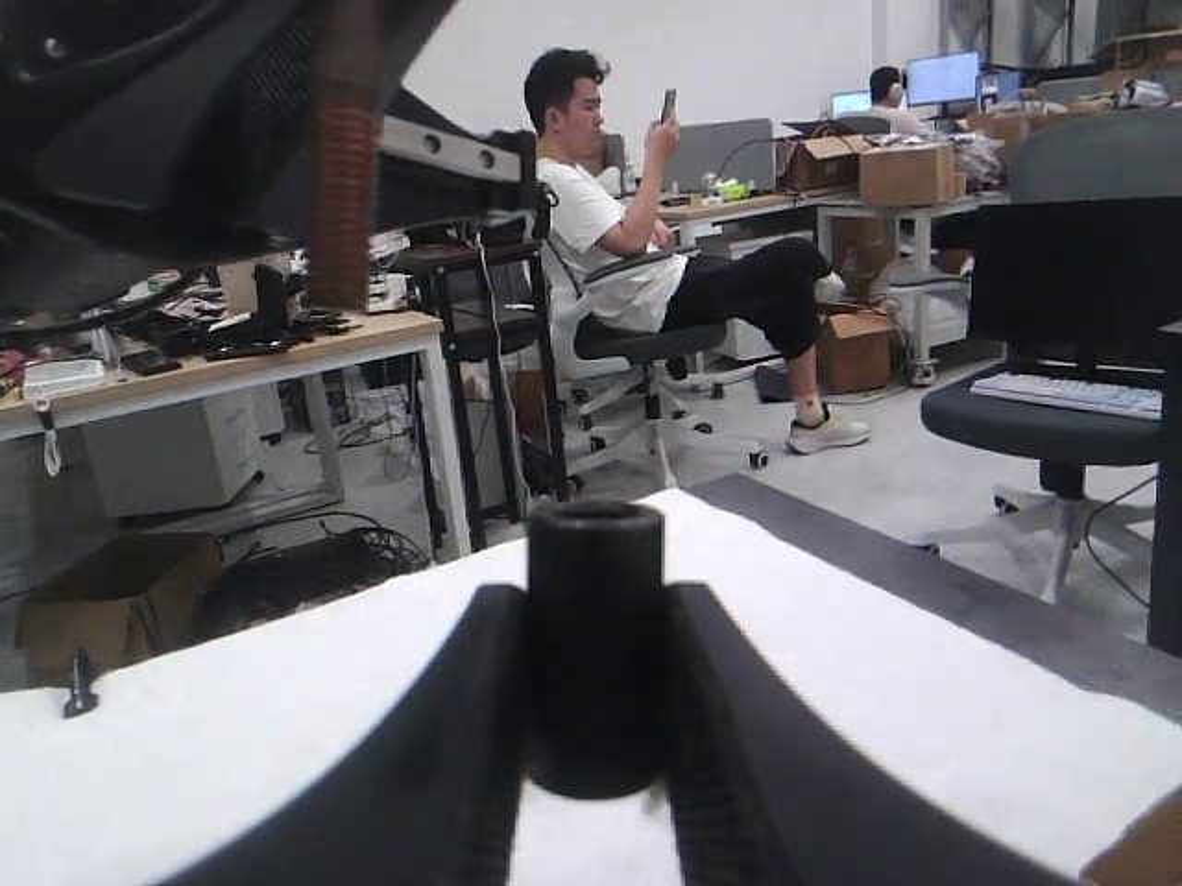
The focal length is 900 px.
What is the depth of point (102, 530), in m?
2.904
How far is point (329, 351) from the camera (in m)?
1.759
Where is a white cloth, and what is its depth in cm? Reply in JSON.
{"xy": [630, 305], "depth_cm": 254.0}
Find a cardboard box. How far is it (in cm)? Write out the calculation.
Location: (909, 174)
Edge pixels: (862, 180), (955, 172)
Apparent span = √((955 − 862)² + (180 − 172)²) = 93 px
Physical span ≈ 32.5 cm
Distance = focal length × physical span ÷ apparent span = 900 × 32.5 ÷ 93 = 314.5 cm
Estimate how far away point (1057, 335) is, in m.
1.936
